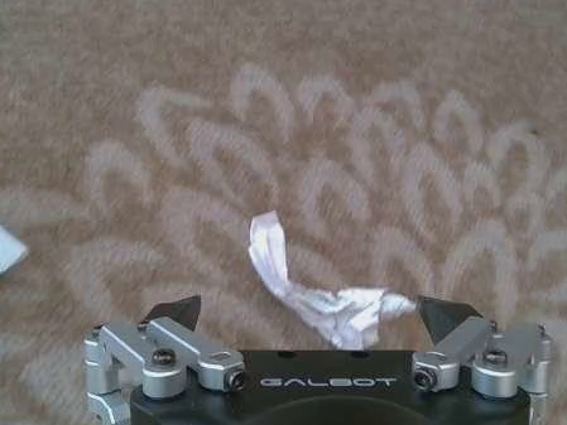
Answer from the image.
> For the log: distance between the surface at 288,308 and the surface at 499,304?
11.5 centimetres.
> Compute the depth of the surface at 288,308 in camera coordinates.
23.7 centimetres.
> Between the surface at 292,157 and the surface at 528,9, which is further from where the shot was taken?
The surface at 528,9.
